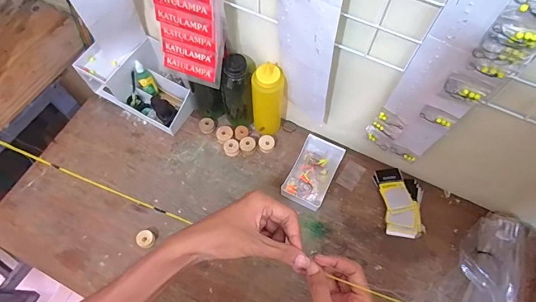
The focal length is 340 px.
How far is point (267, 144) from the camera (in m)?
0.728
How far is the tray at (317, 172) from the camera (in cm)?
71.2
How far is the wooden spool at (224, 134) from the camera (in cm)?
74.5
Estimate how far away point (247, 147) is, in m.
0.727
